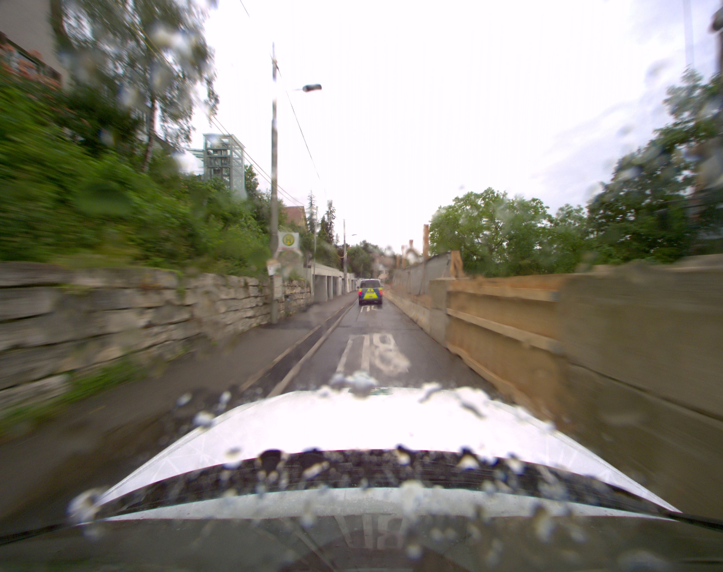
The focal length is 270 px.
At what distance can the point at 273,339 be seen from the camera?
6854 mm

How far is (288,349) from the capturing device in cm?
584

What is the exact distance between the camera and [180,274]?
560cm

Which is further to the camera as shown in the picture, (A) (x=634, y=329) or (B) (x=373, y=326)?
(B) (x=373, y=326)

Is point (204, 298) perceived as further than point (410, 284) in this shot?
No

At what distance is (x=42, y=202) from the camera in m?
4.15

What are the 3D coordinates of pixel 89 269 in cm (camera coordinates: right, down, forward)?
(-392, -21, 382)

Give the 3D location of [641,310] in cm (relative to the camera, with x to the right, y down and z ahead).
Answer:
(183, 17, 180)

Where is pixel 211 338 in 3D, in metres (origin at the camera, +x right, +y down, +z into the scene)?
(-3.61, 1.23, 6.31)

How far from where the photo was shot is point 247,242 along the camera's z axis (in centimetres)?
1187

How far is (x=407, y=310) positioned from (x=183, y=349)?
9639mm

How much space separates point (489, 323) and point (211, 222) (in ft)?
27.2

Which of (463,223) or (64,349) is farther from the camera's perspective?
(463,223)

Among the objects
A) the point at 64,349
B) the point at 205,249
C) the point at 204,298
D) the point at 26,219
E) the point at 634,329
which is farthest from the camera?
the point at 205,249

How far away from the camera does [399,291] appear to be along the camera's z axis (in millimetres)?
18777

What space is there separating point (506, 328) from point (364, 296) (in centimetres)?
1613

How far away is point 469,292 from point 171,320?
5.78 m

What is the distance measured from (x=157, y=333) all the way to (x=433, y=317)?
6.21 meters

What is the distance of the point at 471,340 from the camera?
502 cm

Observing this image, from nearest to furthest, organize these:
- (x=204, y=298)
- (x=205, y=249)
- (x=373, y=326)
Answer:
(x=204, y=298)
(x=205, y=249)
(x=373, y=326)

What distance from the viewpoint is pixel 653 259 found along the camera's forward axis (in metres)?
1.94

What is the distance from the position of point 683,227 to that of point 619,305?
498 cm

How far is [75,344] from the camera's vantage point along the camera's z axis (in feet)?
11.4
